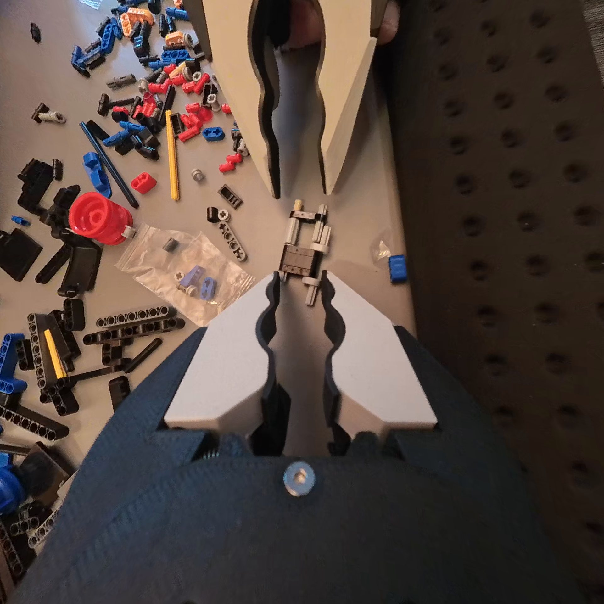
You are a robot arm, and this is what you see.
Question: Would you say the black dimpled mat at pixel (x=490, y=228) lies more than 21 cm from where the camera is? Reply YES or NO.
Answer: NO.

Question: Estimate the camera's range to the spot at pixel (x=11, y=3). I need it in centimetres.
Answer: Approximately 24.7 cm.

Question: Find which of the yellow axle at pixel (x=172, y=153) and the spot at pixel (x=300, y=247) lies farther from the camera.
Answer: The yellow axle at pixel (x=172, y=153).

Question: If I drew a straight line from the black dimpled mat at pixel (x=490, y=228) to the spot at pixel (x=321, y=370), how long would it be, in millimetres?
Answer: Approximately 112 mm.

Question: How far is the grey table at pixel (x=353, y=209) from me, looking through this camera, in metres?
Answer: Approximately 0.157 m.

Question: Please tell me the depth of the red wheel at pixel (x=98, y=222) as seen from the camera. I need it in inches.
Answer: Approximately 7.1 in.

